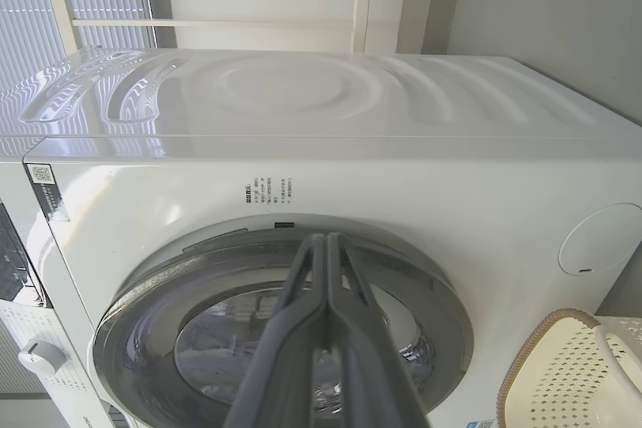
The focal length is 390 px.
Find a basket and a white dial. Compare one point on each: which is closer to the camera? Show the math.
Basket: pixel (638, 388), depth: about 32.0 cm
White dial: pixel (41, 357), depth: about 47.9 cm
Depths: 32.0 < 47.9
Answer: basket
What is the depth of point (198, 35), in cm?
98.7
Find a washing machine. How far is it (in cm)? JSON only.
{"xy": [362, 136], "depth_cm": 38.3}
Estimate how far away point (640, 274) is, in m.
0.450
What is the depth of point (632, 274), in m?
0.461
